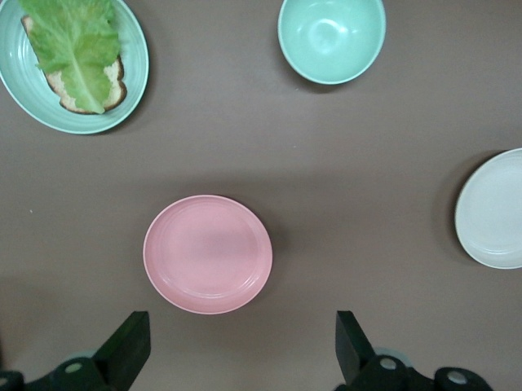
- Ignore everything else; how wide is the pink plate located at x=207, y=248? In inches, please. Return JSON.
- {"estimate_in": 7.7}
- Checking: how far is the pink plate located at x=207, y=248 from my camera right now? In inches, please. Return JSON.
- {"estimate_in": 20.0}
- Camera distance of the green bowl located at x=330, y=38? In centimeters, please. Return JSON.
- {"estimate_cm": 43.5}
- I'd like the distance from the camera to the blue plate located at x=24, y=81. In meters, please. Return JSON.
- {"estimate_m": 0.431}
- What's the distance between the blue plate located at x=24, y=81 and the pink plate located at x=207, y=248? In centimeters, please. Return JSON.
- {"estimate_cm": 34.9}
